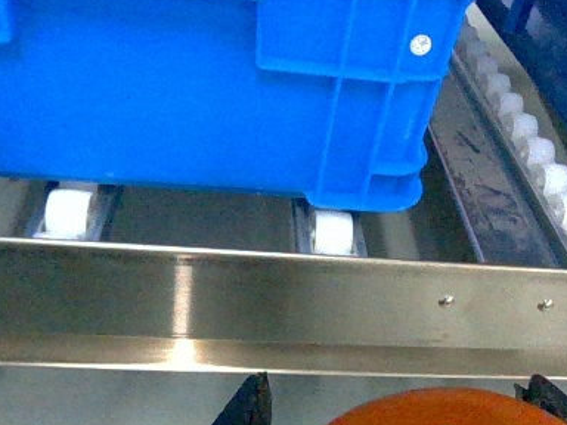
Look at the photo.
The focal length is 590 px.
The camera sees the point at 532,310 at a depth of 30 cm.
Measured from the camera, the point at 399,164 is 31 cm away.
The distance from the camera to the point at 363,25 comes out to 27 cm.
